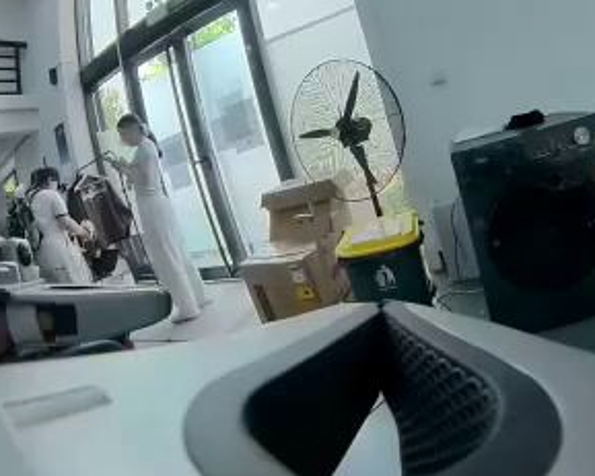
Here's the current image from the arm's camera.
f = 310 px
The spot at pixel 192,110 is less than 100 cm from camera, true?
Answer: No
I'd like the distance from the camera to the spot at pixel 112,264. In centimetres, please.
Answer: 398.2 cm
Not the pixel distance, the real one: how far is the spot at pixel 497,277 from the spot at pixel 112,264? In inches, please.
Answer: 167.3 in
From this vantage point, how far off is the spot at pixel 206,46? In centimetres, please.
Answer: 269.3 cm
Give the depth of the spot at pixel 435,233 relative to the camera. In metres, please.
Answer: 1.940 m
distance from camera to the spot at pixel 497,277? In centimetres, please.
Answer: 111.5 cm
